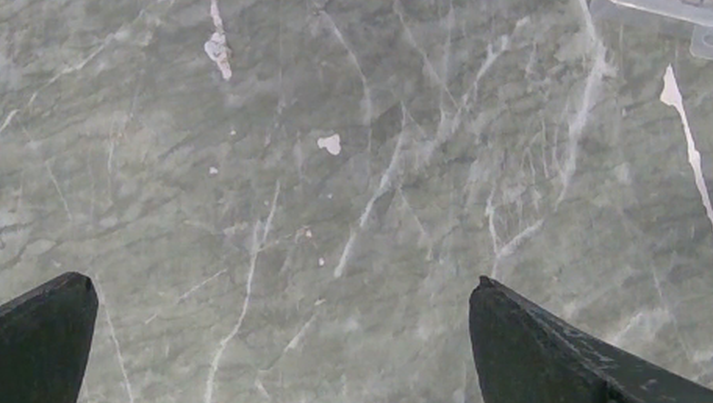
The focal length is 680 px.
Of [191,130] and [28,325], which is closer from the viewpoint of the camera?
[28,325]

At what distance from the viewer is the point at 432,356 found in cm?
34.9

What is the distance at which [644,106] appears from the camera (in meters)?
0.361

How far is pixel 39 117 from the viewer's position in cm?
35.8

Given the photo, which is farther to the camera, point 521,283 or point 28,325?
point 521,283

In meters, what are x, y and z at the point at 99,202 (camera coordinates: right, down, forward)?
(-0.139, 0.000, 0.354)

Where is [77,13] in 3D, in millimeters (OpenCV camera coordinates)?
(-154, -104, 363)

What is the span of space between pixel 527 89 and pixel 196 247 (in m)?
0.193

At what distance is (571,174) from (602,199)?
2.0 centimetres

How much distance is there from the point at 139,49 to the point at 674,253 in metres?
0.301

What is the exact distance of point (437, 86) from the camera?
1.183 feet

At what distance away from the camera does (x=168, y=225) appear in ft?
1.160

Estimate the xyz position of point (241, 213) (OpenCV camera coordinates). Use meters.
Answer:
(-0.061, 0.006, 0.354)

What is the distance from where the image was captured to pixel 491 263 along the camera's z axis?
354mm

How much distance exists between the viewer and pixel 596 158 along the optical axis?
358 millimetres

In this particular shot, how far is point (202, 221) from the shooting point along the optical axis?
35.4cm

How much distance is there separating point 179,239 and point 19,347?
0.251 m

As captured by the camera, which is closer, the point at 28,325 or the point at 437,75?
the point at 28,325

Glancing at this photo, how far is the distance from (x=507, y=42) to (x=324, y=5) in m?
0.099

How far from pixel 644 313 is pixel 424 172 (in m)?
0.132

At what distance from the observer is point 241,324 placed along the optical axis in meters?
0.350
